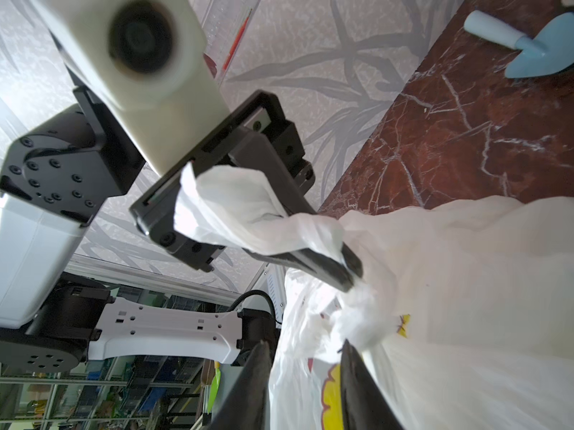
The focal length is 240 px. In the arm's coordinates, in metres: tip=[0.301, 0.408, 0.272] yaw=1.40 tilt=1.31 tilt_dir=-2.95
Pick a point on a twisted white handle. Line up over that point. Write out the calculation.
Twisted white handle: at (264, 219)
Going straight down, the gripper lands at: (536, 394)
Gap right in the picture ≈ 0.011 m, ignoring height (the point only appears left of the landing spot because of the viewpoint)
Gap up in the picture ≈ 0.041 m
Picture right, in the arm's axes = (cos(yaw), sin(yaw)) = (cos(1.40), sin(1.40)) = (0.170, 0.985)
Picture up, in the arm's axes = (-sin(yaw), cos(yaw)) = (-0.985, 0.170)
Move = gap right × picture right + gap up × picture up = 0.011 × (0.170, 0.985) + 0.041 × (-0.985, 0.170) = (-0.039, 0.018) m
Goal = tip + move = (0.301, 0.408) + (-0.039, 0.018) = (0.262, 0.426) m
Distance to move = √((-0.039)² + 0.018²) = 0.043 m
Lined up before moving (within 0.02 m)? 0.043 ≥ 0.02, so no
